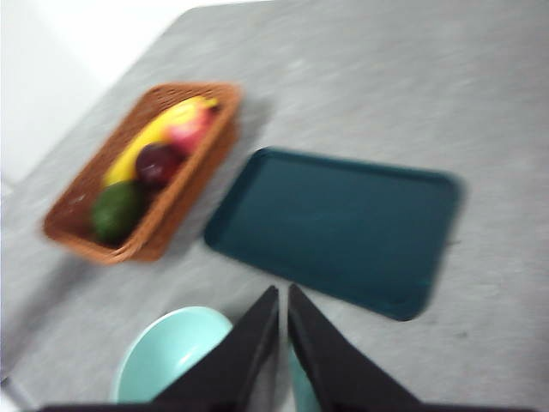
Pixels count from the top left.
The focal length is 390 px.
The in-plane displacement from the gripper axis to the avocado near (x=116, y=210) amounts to 8.1 in to the left and 4.3 in down.
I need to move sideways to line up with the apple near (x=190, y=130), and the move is 4.8 in to the left.
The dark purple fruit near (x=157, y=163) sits 16.6 in from the gripper's fingertips.
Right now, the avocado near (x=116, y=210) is 16.4 in from the gripper tips.
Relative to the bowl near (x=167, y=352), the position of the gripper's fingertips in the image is higher.
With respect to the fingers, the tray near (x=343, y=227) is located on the right.
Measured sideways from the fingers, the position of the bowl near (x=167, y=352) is 4.3 in to the left.
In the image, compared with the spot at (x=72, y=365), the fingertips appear higher.
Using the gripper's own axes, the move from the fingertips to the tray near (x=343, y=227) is 2.6 in to the right, 3.9 in down and 10.6 in forward.
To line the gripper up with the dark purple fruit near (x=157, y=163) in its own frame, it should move 6.4 in to the left and 2.4 in down.
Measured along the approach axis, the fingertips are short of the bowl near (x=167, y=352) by 7.6 in.
